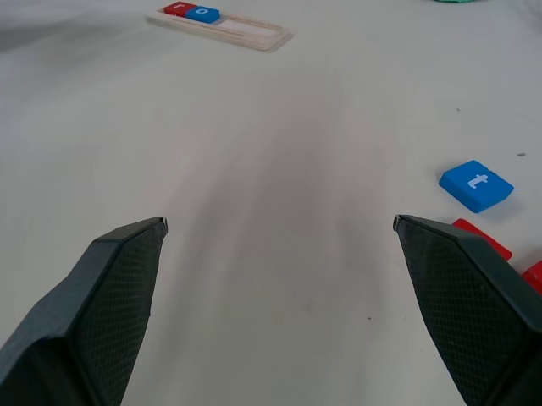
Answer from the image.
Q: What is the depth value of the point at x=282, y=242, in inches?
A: About 7 in.
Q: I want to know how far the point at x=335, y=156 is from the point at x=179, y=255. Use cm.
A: About 13 cm.
